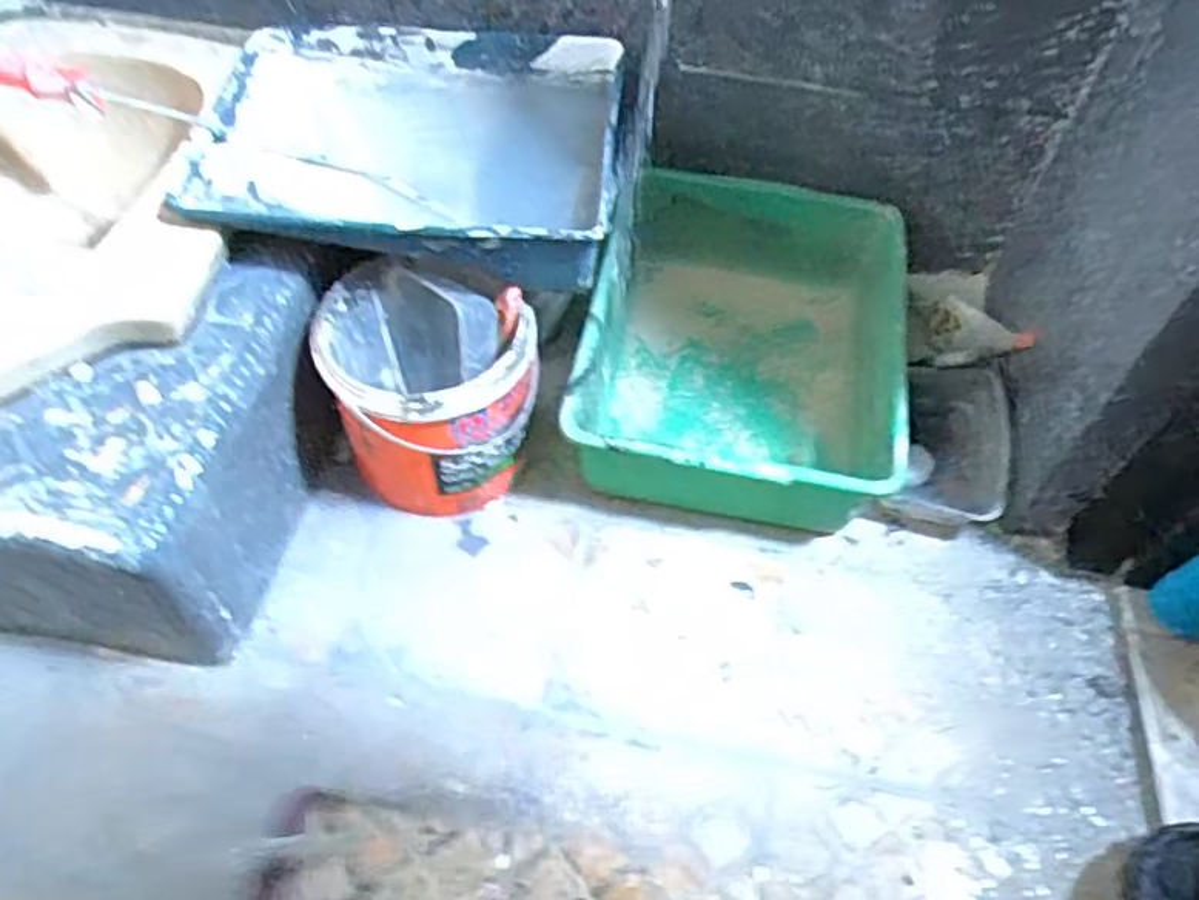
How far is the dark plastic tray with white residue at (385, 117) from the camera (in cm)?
80.8
